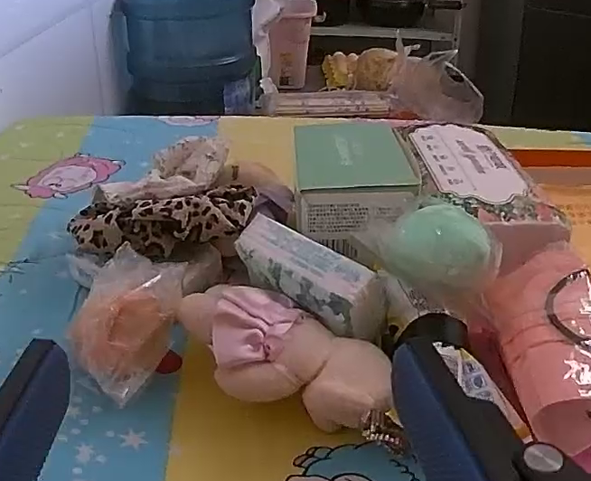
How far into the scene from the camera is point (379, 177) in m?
0.286

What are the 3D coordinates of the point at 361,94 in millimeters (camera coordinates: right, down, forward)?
(139, -298, 1115)

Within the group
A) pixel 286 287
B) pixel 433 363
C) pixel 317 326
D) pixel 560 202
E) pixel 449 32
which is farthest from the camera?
pixel 449 32

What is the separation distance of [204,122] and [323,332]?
13.74 inches

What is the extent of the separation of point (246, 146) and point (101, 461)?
0.321 meters

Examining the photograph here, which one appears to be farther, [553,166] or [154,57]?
[154,57]

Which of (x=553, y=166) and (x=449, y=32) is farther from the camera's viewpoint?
(x=449, y=32)

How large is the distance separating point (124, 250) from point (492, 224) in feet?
0.604

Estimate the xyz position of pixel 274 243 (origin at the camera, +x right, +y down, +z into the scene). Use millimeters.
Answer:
(-10, 2, 262)

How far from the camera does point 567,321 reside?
21.9 cm

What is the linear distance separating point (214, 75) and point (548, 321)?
90.5cm

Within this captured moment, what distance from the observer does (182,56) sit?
98.4cm

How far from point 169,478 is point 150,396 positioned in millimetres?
47

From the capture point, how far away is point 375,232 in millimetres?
292

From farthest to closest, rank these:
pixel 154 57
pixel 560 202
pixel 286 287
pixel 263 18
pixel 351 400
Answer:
1. pixel 263 18
2. pixel 154 57
3. pixel 560 202
4. pixel 286 287
5. pixel 351 400

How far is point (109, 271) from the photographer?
0.249 meters

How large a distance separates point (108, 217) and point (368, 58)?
1.140 m

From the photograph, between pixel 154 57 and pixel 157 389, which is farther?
pixel 154 57

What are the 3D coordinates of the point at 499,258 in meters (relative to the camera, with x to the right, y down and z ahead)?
(0.088, 0.008, 0.228)

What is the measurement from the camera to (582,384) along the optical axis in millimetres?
193

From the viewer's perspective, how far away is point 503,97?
195.5 centimetres

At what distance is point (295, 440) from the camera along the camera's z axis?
228mm

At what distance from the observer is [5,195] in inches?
15.82
